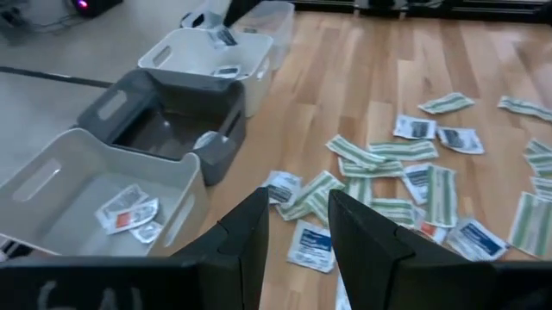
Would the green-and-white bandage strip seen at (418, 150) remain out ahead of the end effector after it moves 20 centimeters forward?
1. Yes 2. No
1.

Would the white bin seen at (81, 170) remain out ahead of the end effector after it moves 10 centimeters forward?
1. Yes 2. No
1.

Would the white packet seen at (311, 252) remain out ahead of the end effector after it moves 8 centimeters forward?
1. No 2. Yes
2.

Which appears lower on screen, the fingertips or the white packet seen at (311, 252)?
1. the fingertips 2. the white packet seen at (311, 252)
2.

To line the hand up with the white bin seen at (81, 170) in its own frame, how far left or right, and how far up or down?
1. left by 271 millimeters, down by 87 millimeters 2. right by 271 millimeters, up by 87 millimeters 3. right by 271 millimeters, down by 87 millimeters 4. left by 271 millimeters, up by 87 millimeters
1.

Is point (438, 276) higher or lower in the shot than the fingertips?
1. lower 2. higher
1.

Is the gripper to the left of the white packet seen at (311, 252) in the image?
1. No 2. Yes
2.

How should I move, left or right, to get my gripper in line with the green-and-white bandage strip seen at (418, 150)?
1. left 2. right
2.

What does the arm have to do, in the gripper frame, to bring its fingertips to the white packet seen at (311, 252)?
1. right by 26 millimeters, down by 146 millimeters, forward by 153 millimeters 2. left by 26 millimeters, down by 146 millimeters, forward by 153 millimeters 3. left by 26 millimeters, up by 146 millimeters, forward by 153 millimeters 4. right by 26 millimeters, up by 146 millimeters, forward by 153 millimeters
1.

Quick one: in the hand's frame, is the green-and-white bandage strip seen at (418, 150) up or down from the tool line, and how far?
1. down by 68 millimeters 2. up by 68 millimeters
1.

